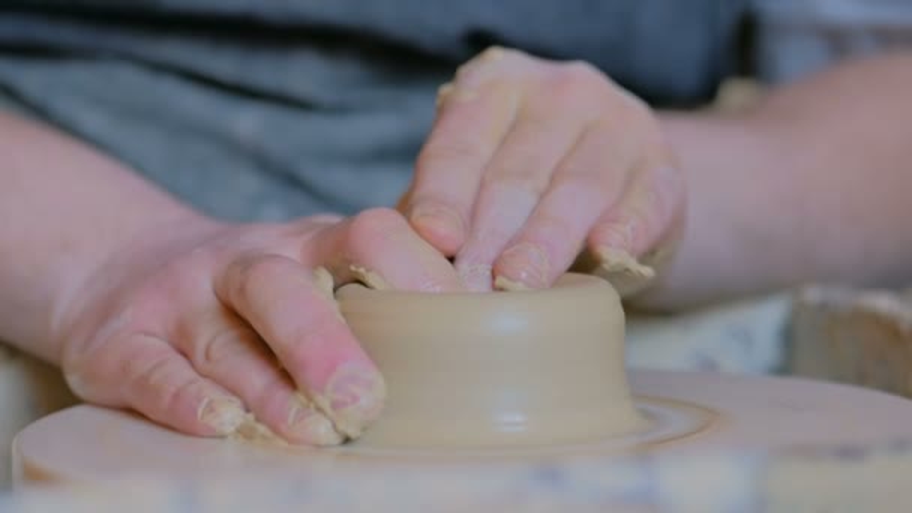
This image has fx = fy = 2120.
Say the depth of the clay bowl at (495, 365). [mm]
803 millimeters
